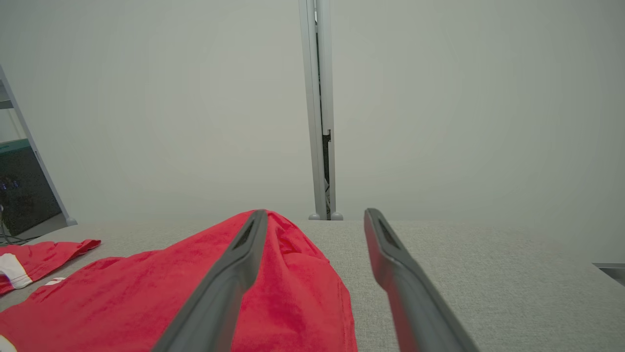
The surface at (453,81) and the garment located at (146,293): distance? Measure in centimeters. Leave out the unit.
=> 74.4
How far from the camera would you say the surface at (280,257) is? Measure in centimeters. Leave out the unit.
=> 28.8
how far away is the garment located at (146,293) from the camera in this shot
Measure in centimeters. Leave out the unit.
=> 27.5
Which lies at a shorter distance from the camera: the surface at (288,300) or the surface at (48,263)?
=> surface at (288,300)
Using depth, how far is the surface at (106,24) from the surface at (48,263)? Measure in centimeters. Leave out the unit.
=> 64.5
